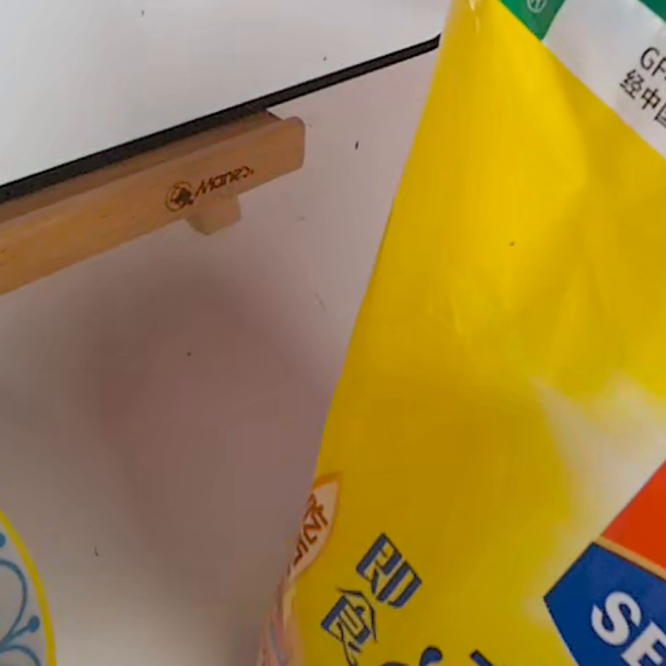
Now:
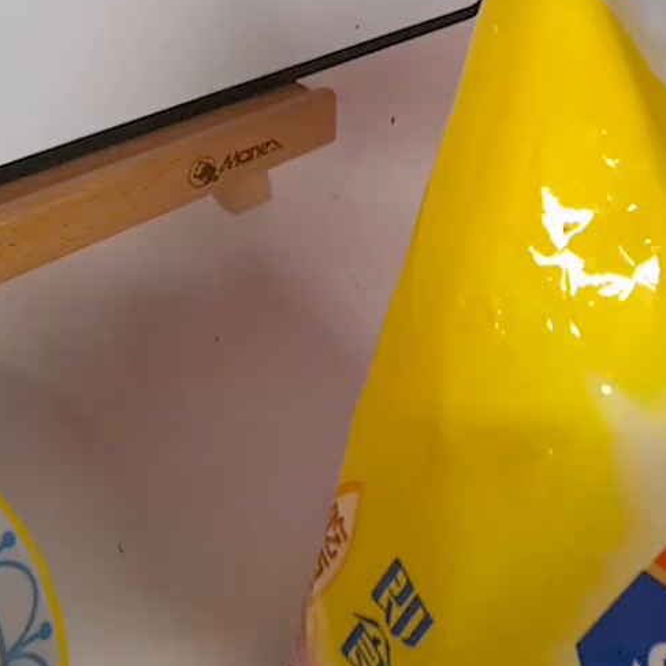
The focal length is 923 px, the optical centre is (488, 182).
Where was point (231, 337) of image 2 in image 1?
[202, 352]
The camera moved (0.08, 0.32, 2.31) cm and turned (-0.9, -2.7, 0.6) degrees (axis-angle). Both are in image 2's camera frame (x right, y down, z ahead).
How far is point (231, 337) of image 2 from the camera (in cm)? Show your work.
In image 1: (202, 352)
Lens distortion: small, but non-square pixels can throw off triangulation
Depth by eye ~ 32.6 cm
